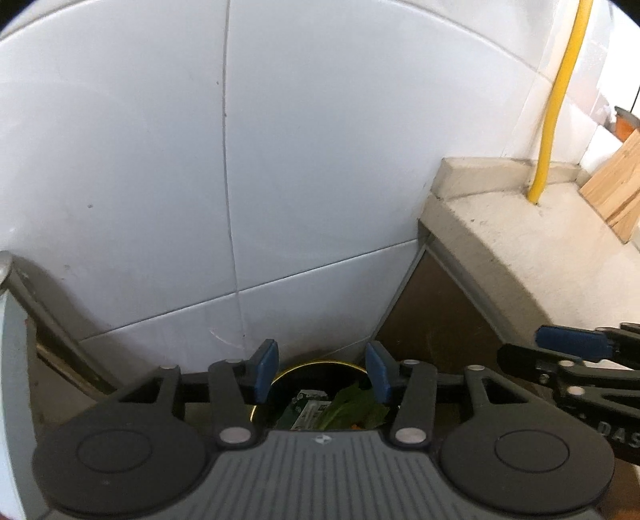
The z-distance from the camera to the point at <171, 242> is 7.5 in.
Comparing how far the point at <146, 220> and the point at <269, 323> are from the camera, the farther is the point at <269, 323>.
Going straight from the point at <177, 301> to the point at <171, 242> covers 2.6 in.
